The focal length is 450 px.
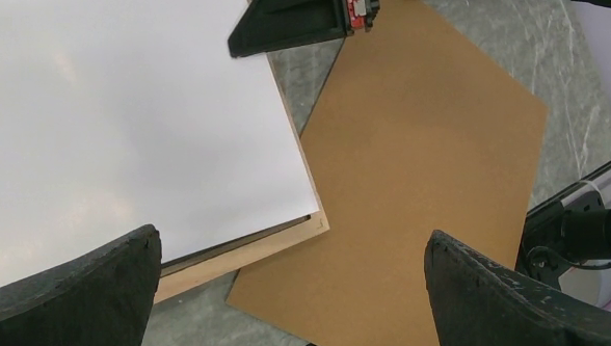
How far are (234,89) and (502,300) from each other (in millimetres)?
342

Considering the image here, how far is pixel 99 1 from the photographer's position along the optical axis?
35.7 centimetres

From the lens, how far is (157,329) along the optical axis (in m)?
0.334

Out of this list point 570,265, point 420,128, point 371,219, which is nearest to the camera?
point 371,219

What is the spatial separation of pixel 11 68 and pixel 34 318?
30.4 centimetres

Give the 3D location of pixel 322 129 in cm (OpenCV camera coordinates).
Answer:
(1.7, -4.2, 43.5)

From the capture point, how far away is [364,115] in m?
0.462

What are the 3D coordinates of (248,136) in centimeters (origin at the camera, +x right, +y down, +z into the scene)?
(-5.0, -3.2, 39.7)

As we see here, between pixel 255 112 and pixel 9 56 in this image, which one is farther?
pixel 255 112

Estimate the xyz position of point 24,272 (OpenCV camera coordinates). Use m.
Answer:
(-0.189, 0.067, 0.300)

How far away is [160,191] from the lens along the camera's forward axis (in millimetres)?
353

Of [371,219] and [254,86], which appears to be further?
[371,219]

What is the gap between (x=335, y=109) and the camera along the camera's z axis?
17.56 inches

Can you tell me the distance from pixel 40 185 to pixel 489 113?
48.9cm

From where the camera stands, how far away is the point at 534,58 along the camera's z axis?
0.633m

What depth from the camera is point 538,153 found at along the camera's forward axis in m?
0.588

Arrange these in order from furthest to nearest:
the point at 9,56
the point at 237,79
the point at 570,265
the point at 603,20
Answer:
the point at 603,20 > the point at 570,265 > the point at 237,79 > the point at 9,56

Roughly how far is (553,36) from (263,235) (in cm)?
56.4

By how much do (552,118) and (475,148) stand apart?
0.599 ft

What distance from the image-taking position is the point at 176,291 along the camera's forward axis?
1.050ft

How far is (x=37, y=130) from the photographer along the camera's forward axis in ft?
1.049

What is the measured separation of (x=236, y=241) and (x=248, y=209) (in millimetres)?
32
